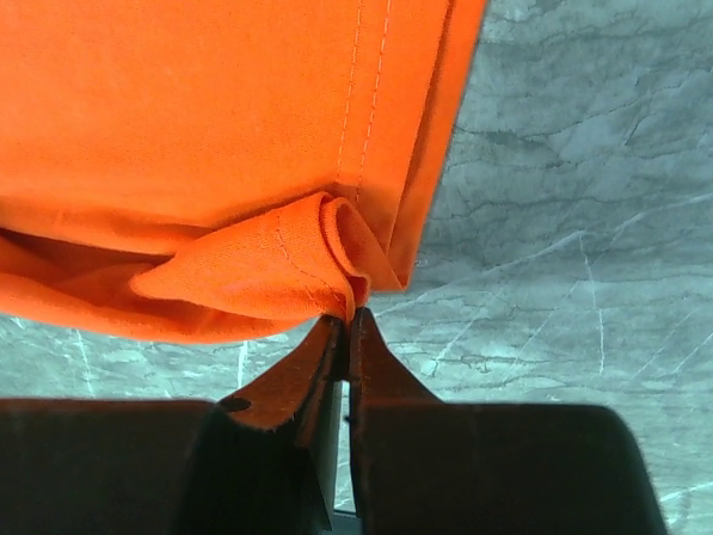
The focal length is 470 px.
Input: Am I right that the surface at column 165, row 20 is closer to the camera than the surface at column 506, row 207, or not?
Output: yes
Input: Which of the two, the surface at column 81, row 342 or the surface at column 653, row 124, is further from the camera? Reply in plain English.
Output: Between the surface at column 81, row 342 and the surface at column 653, row 124, the more distant from the lens is the surface at column 81, row 342.
Input: What's the distance from my viewpoint to the surface at column 35, row 71? Reply in plain English.
Output: The camera is separated from the surface at column 35, row 71 by 11.7 centimeters.
Input: Work out how far the surface at column 388, row 50 is from the camera's viewpoint. Reply in plain English.
Output: Relative to the camera, the surface at column 388, row 50 sits at a depth of 9.8 centimeters.
Input: how far apart the surface at column 24, row 11 and the surface at column 388, row 50
Reply in plain English.
Output: From the surface at column 24, row 11 to the surface at column 388, row 50 it is 8.4 centimeters.
Input: What's the as-the-crow-flies distance from the surface at column 506, row 207 to the surface at column 653, row 124? Reply in plain English.
Output: distance from the surface at column 506, row 207 to the surface at column 653, row 124 is roughly 3.8 centimeters
Input: For this image, determine the depth of the surface at column 24, row 11. Reply in plain English.
Output: The surface at column 24, row 11 has a depth from the camera of 10.6 centimeters.
